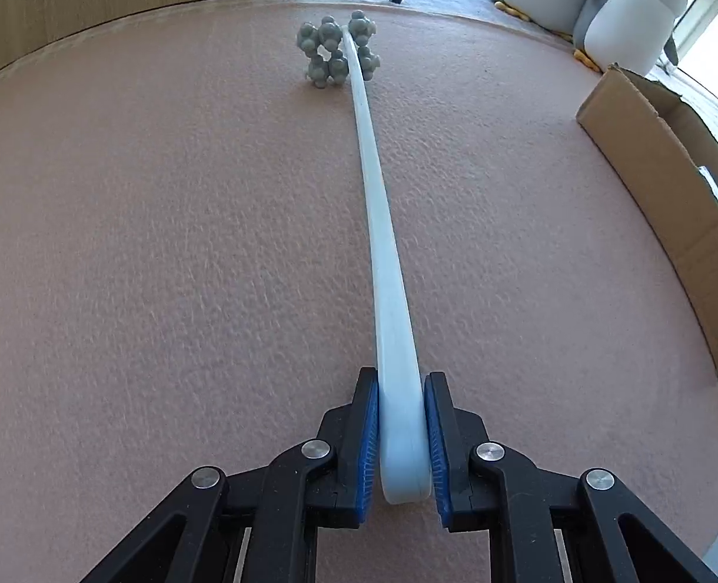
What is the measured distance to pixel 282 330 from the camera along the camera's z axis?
5.24 inches

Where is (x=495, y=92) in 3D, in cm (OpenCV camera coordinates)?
(10.3, -15.6, 23.7)

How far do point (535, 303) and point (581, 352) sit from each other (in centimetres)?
3.4

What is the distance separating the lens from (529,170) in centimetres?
20.0

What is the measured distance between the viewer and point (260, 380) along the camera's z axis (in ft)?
0.407

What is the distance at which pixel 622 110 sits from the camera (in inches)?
7.74

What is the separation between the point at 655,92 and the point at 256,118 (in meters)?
0.370

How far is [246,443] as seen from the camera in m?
0.114

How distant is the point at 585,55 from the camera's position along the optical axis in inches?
13.24

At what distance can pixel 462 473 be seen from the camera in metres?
0.069

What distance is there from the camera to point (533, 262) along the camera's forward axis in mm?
167

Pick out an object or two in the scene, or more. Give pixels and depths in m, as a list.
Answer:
- white massager (383, 260): 0.131 m

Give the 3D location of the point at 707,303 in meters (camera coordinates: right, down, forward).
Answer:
(0.240, 0.010, 0.165)

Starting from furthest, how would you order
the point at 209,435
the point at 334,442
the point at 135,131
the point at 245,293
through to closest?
the point at 135,131 > the point at 245,293 > the point at 209,435 > the point at 334,442

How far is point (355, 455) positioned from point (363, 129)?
148 millimetres

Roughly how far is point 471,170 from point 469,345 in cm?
10.4

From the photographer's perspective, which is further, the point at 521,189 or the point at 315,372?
the point at 521,189

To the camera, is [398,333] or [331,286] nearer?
[398,333]
